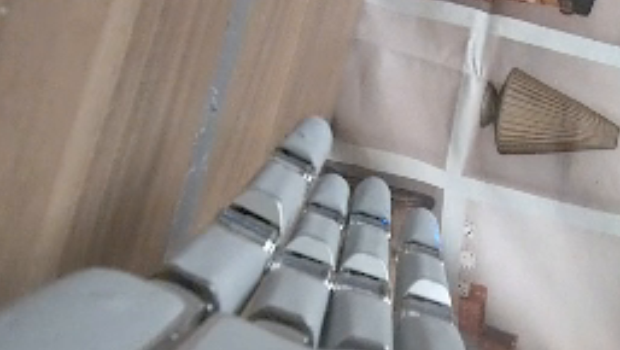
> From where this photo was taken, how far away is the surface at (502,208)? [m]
The camera is 0.484 m from the surface at (502,208).
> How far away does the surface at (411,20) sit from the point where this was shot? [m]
The camera is 0.522 m from the surface at (411,20).
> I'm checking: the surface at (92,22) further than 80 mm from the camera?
yes
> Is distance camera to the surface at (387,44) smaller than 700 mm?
yes
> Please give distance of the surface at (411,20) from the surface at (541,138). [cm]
roughly 16.4 cm
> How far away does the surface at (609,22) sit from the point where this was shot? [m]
Close to 0.491 m.
